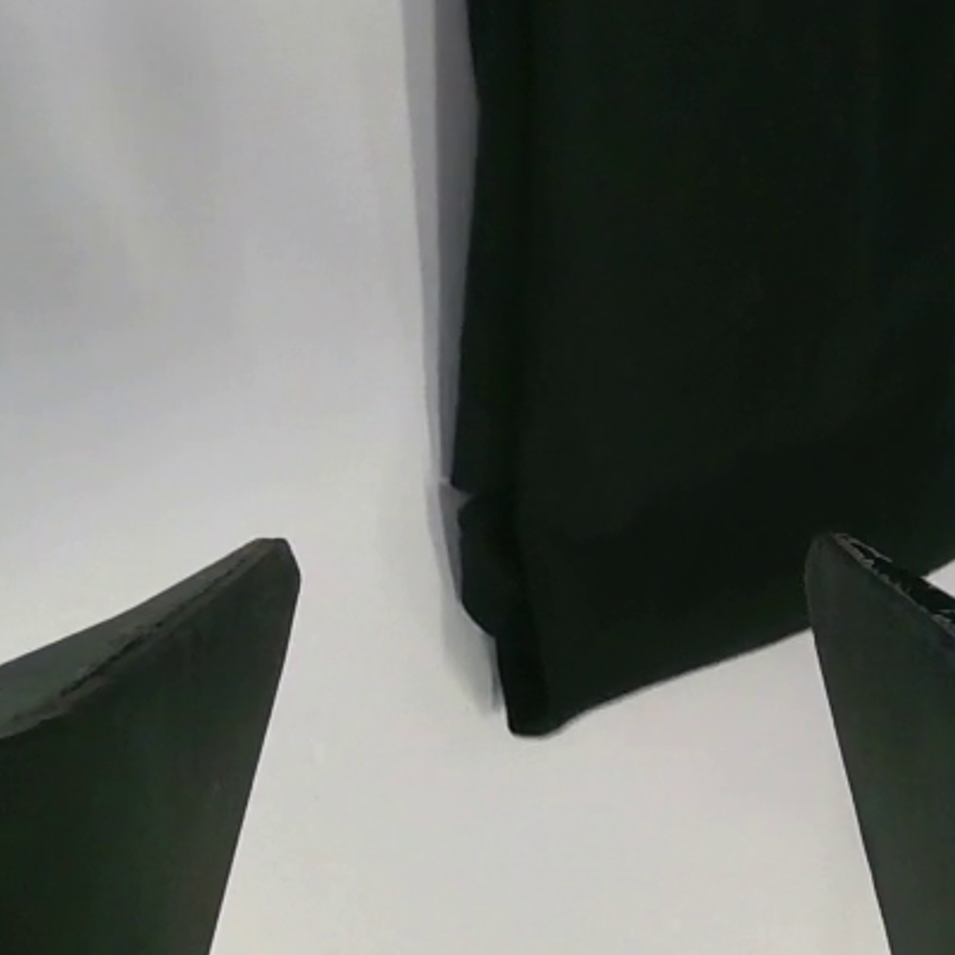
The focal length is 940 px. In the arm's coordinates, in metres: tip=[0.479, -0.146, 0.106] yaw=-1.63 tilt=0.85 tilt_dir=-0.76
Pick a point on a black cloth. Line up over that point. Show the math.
Black cloth: pixel (810, 115)
Going straight down, the gripper lands at: (319, 439)
Gap right in the image ≈ 0.145 m
Gap up in the image ≈ 0.076 m
Image right, in the arm's axes = (cos(yaw), sin(yaw)) = (cos(-1.63), sin(-1.63)) = (-0.059, -0.998)
Image up, in the arm's axes = (-sin(yaw), cos(yaw)) = (0.998, -0.059)
Move = gap right × image right + gap up × image up = 0.145 × (-0.059, -0.998) + 0.076 × (0.998, -0.059) = (0.067, -0.149) m
New position = tip + move = (0.479, -0.146) + (0.067, -0.149) = (0.546, -0.295) m
Distance to move = √(0.067² + (-0.149)²) = 0.163 m
Lined up to begin with (within 0.02 m)? 0.163 ≥ 0.02, so no
